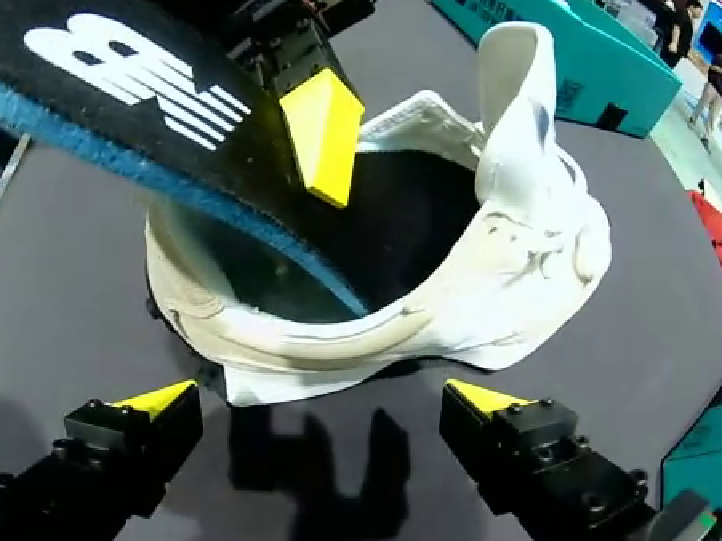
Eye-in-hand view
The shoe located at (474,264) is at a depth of 117 mm.
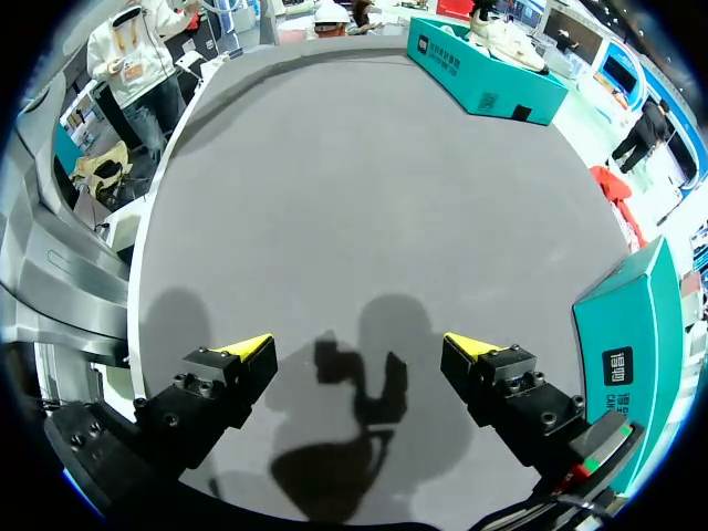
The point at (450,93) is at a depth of 410 mm.
